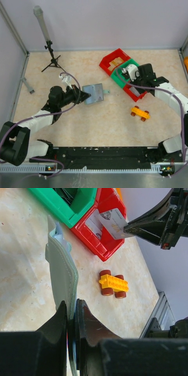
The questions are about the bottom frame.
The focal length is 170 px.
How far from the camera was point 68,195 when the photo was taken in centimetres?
39.8

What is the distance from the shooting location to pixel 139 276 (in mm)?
654

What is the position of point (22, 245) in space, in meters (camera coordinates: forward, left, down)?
(0.276, 0.123, -0.062)

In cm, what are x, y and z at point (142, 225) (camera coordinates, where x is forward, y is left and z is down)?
(34.4, -9.4, -11.1)

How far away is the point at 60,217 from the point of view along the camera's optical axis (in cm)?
33.5

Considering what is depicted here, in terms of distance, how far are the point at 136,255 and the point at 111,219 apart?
34.4cm

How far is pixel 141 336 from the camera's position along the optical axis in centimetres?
53.8

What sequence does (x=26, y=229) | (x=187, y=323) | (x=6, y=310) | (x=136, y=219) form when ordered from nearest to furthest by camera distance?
(x=6, y=310), (x=26, y=229), (x=136, y=219), (x=187, y=323)

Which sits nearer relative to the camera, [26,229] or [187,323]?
[26,229]

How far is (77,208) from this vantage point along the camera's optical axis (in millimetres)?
359

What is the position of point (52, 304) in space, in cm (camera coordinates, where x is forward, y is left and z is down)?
(29.6, 7.6, 4.0)

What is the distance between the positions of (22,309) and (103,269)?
0.859 feet

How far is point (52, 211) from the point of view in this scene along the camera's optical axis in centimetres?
34.0

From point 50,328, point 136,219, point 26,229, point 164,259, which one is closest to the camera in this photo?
point 50,328

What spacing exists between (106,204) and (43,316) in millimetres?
362

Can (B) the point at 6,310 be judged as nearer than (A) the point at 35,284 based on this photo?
Yes

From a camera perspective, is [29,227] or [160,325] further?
[160,325]

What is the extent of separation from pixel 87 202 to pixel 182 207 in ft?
0.554

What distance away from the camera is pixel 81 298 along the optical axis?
36.4 centimetres

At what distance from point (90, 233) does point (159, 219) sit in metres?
0.141

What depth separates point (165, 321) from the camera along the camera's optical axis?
28.59 inches

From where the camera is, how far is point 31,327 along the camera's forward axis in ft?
0.832

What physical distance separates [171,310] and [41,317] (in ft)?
2.377
